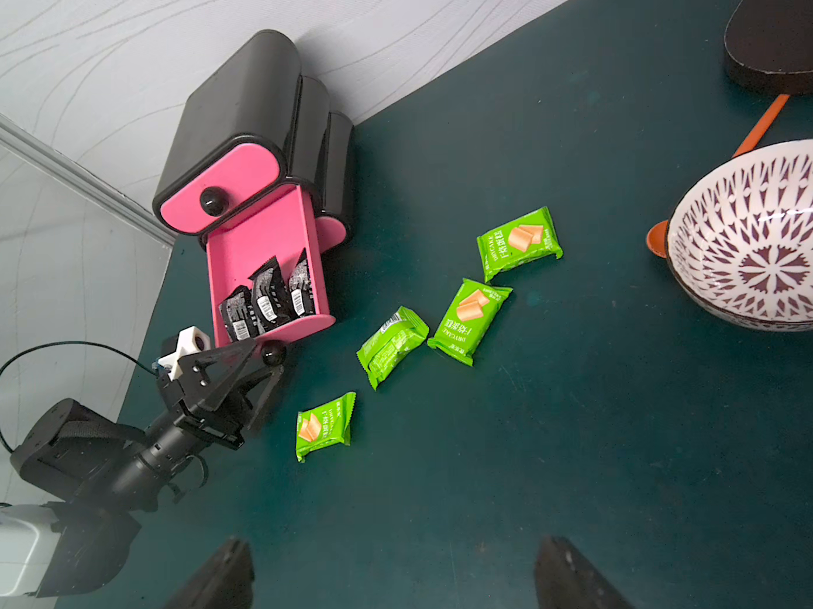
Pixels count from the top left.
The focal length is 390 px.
side-to-side offset of the patterned white bowl at (800, 237) from fingertips
[cm] Use a full sentence.

The left/right gap between the gripper fingers and the patterned white bowl at (800, 237) measures 26.9 cm to the right.

Is the target, the black packet at (274, 310), left or right of where the fingers are? Use a full sentence.

With respect to the fingers, the black packet at (274, 310) is located on the left.

wrist view, fingers at the patterned white bowl at (800, 237), up or down? Use a full sentence.

As shown by the wrist cam, the gripper reaches the patterned white bowl at (800, 237) in aim by moving up.

how far do I still have to push forward to be even with the black packet at (274, 310)
[cm] Use a full sentence.

Looking down the gripper's axis, the fingertips are behind the black packet at (274, 310) by 34.3 cm.

